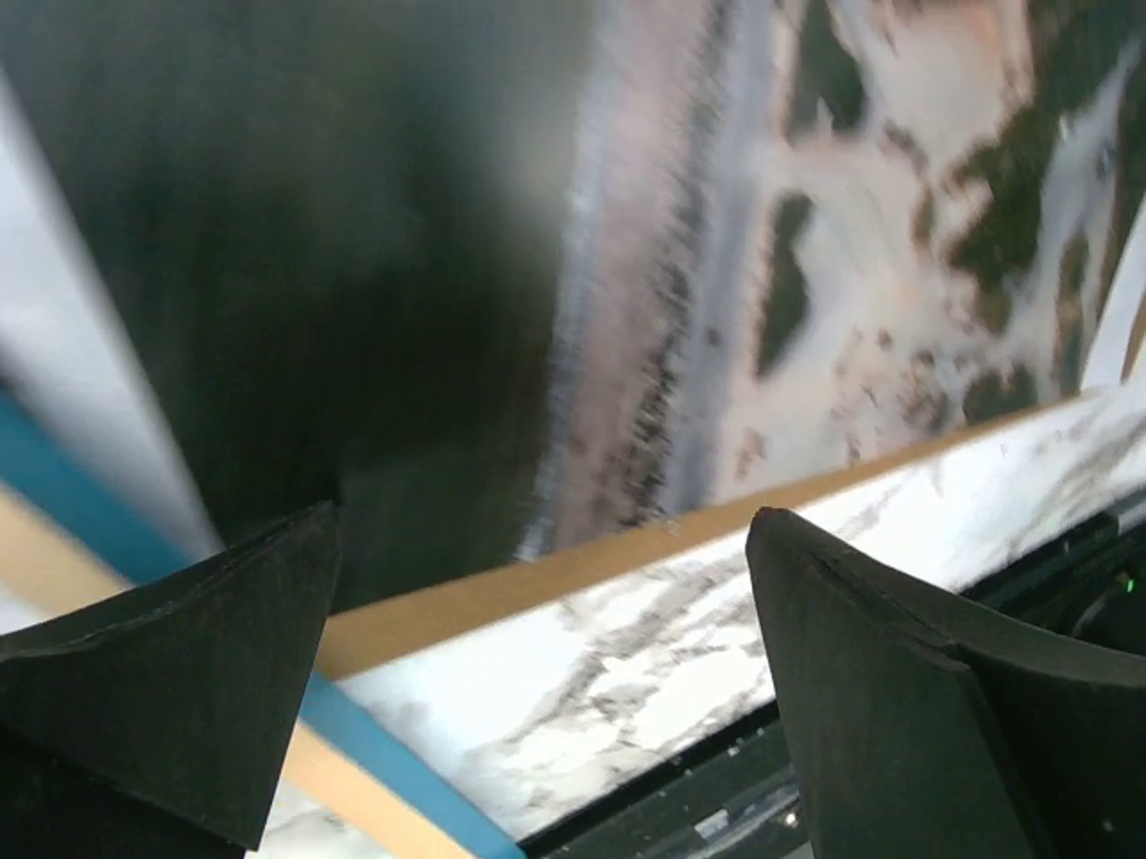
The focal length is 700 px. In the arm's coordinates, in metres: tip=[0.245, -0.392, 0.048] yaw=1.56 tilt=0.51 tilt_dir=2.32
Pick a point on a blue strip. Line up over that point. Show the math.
Blue strip: at (38, 469)
Going straight down, the gripper lands at: (509, 462)
Gap right in the image ≈ -0.091 m
Gap up in the image ≈ 0.022 m
Image right, in the arm's axes = (cos(yaw), sin(yaw)) = (cos(1.56), sin(1.56)) = (0.011, 1.000)
Image up, in the arm's axes = (-sin(yaw), cos(yaw)) = (-1.000, 0.011)
Move = gap right * image right + gap up * image up = -0.091 * (0.011, 1.000) + 0.022 * (-1.000, 0.011) = (-0.023, -0.091) m
Goal = tip + move = (0.245, -0.392) + (-0.023, -0.091) = (0.222, -0.483) m
Length of the move = sqrt((-0.023)^2 + (-0.091)^2) = 0.094 m
Lined up before the move (within 0.02 m)? 0.094 >= 0.02, so no
